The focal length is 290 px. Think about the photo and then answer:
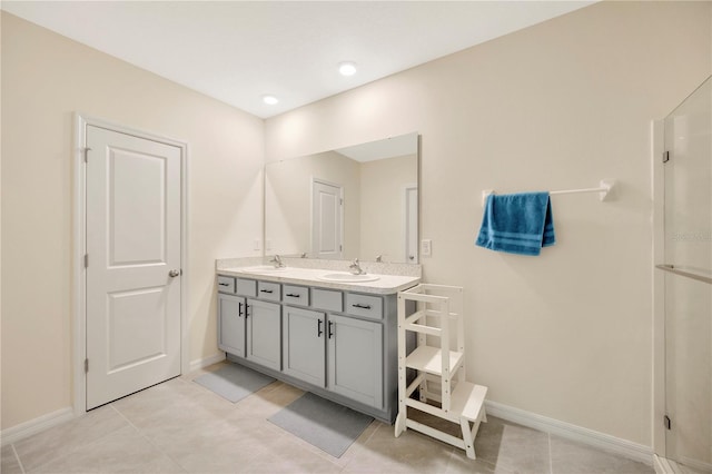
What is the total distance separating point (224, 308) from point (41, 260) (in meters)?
1.30

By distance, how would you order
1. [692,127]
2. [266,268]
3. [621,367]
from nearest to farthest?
[692,127], [621,367], [266,268]

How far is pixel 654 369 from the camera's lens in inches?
61.0

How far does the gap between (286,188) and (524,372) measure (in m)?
2.57

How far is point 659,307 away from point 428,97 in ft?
6.21

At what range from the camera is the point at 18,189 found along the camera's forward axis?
5.76ft

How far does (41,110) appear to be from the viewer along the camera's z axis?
1844mm

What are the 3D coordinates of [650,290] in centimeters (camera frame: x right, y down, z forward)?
(158, 29, 156)

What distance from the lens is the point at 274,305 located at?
93.3 inches

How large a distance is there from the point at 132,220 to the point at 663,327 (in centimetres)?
346

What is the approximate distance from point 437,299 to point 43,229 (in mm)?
2486

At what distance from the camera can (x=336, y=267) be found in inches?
105

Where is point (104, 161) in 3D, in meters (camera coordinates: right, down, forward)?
(-1.81, -0.54, 2.09)

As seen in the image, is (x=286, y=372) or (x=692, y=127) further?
(x=286, y=372)

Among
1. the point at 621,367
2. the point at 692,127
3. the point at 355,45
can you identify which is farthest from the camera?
the point at 355,45

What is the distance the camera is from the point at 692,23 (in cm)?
147

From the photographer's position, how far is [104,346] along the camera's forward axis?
210 cm

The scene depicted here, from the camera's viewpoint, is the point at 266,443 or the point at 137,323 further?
the point at 137,323

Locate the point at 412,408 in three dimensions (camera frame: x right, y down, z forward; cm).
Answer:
(39, 120, 204)

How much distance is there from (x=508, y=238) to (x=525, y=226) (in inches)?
4.7

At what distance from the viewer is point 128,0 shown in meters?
1.65

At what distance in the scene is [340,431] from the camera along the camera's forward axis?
1.82 meters

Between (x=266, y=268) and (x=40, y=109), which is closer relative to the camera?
(x=40, y=109)
